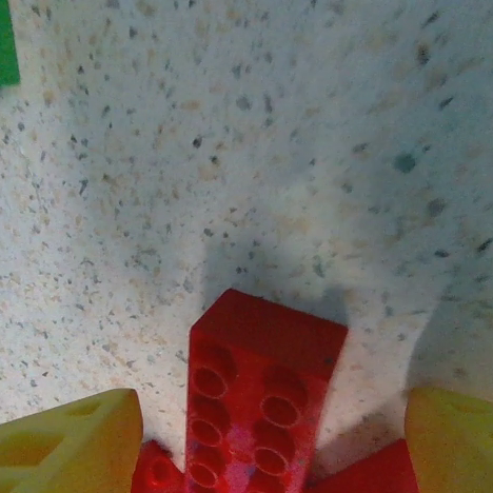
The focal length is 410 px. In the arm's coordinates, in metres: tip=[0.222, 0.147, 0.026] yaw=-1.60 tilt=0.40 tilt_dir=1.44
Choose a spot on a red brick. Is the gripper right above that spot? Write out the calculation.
Red brick: pixel (260, 400)
Where the gripper would land: (273, 410)
Error right in the picture ≈ -0.003 m
Error up in the picture ≈ 0.001 m
Picture right, in the arm's axes = (cos(yaw), sin(yaw)) = (cos(-1.60), sin(-1.60)) = (-0.029, -1.000)
Picture up, in the arm's axes = (-sin(yaw), cos(yaw)) = (1.000, -0.029)
Move = error right × picture right + error up × picture up = -0.003 × (-0.029, -1.000) + 0.001 × (1.000, -0.029) = (0.001, 0.003) m
Goal = tip + move = (0.222, 0.147) + (0.001, 0.003) = (0.223, 0.150) m
Length of the move = √(0.001² + 0.003²) = 0.003 m
Lined up (within 0.02 m)? 0.003 < 0.02, so yes
